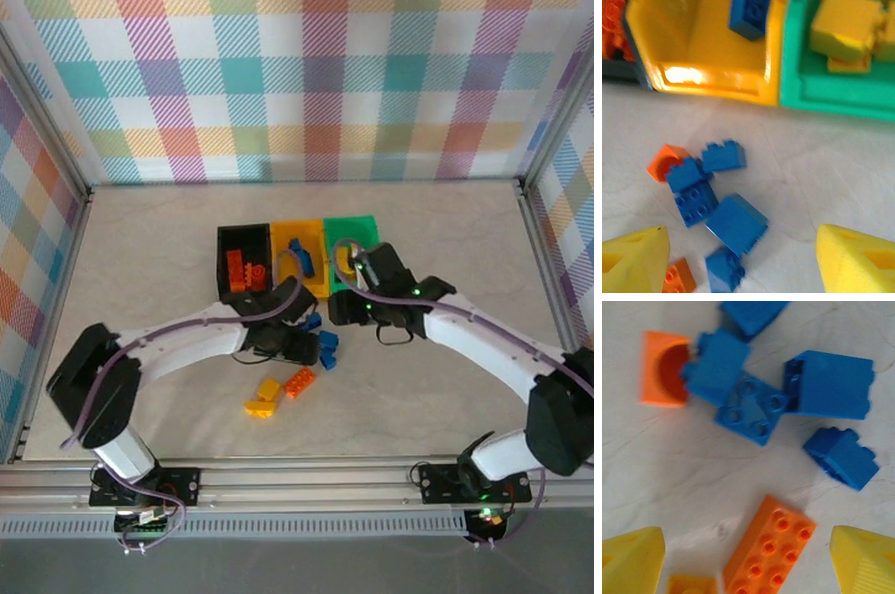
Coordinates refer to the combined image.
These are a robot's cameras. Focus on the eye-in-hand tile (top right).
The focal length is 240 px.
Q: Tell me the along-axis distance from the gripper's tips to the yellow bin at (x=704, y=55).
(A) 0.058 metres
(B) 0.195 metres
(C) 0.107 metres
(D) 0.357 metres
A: (B)
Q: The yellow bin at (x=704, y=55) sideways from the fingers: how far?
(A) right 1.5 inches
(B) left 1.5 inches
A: (B)
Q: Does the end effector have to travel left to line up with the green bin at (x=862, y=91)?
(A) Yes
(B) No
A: (B)
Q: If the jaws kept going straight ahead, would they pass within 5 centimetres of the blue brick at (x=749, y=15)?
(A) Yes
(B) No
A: (B)
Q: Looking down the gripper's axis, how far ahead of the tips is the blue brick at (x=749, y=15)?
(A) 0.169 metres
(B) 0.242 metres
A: (A)
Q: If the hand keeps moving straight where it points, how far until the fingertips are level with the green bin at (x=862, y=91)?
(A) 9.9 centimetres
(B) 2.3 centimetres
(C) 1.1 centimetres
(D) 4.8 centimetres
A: (A)
